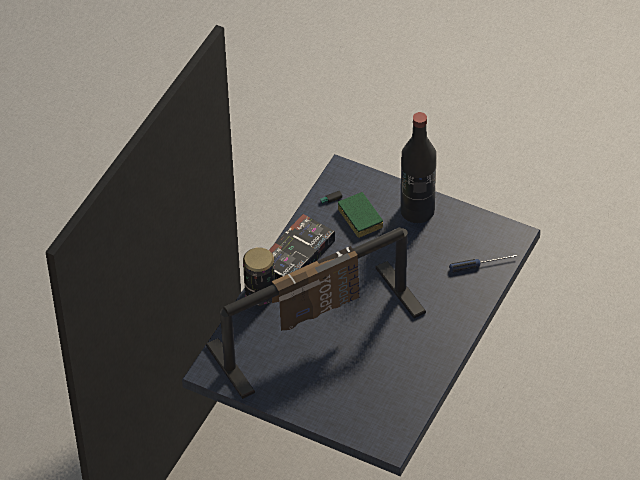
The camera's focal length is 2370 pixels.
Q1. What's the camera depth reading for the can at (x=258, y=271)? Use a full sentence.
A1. The distance between the camera and the can at (x=258, y=271) comes out to 4.97 m.

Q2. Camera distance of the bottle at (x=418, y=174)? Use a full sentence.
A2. From the viewpoint of this photo, the bottle at (x=418, y=174) is 5.08 m away.

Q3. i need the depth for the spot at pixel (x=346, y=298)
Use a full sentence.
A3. From the viewpoint of this photo, the spot at pixel (x=346, y=298) is 4.95 m away.

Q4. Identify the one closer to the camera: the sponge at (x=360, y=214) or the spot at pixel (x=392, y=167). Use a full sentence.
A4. Depth-wise, of the sponge at (x=360, y=214) and the spot at pixel (x=392, y=167), the nearer is the sponge at (x=360, y=214).

